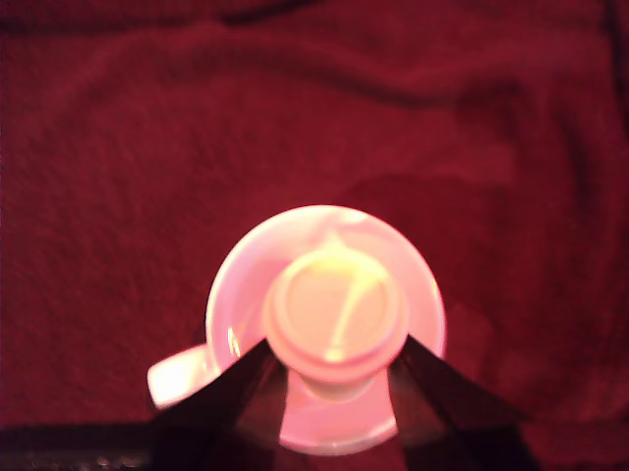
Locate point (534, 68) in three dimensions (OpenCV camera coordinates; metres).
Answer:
(0.131, -0.104, 0.269)

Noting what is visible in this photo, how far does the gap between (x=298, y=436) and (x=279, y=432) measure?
0.034m

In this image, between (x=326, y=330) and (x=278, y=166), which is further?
(x=278, y=166)

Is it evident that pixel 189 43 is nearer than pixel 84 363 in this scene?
No

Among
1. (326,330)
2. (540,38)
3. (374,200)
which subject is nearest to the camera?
(326,330)

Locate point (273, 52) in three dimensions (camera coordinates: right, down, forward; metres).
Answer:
(-0.026, -0.113, 0.269)

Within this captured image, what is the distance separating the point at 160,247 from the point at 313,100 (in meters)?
0.123

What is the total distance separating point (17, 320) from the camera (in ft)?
0.722

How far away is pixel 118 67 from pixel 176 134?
0.183 feet

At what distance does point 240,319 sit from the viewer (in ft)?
0.550

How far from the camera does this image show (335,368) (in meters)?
0.101

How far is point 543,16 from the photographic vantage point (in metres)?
0.286

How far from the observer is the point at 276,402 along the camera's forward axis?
107 millimetres

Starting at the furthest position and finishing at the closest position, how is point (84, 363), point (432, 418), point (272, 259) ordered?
point (84, 363) > point (272, 259) > point (432, 418)

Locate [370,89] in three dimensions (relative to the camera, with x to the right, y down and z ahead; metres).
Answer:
(0.031, -0.090, 0.266)

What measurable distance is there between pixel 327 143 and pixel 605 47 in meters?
0.189

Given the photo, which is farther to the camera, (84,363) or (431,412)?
(84,363)

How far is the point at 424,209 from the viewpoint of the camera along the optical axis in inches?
9.84

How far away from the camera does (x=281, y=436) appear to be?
14.1cm

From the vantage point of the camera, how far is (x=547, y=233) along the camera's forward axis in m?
0.248

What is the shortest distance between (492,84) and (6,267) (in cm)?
28.7

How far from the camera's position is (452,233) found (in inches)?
9.71

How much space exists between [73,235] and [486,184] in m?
0.228
